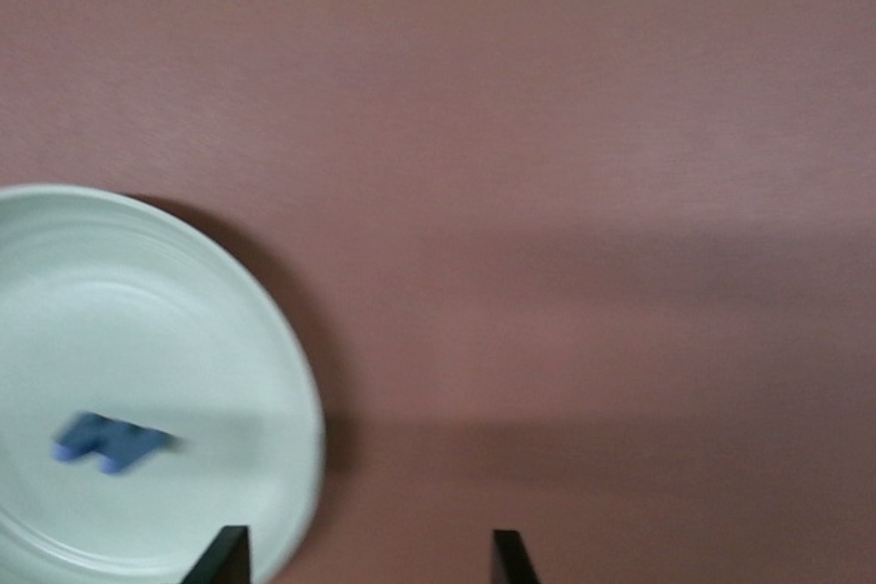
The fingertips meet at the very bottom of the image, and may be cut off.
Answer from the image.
Follow the gripper's pointing line: does it get within 2 inches of the blue letter? Return JSON.
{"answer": false}
Is the green plate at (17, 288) less than 3 inches from where the fingers end? Return JSON.
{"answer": false}
How far must I push the gripper forward so the fingertips line up with the blue letter (inches)? Return JSON.
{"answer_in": 3.2}
